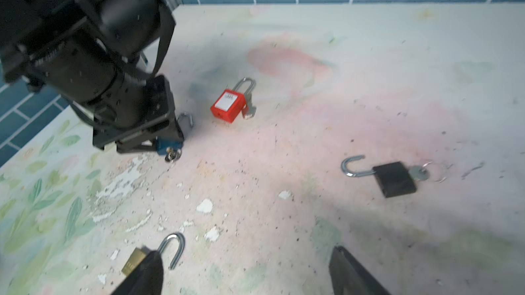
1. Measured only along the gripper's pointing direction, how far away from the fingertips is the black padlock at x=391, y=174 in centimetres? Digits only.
12.6
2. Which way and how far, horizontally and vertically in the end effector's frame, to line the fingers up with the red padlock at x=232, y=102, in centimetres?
1.3 left, 3.2 down
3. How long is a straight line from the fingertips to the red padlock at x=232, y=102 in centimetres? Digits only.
27.3
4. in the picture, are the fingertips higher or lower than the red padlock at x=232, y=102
lower
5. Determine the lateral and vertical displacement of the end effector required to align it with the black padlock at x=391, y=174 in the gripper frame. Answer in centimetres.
15.5 right, 5.3 down
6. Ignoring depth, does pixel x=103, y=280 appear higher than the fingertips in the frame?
no
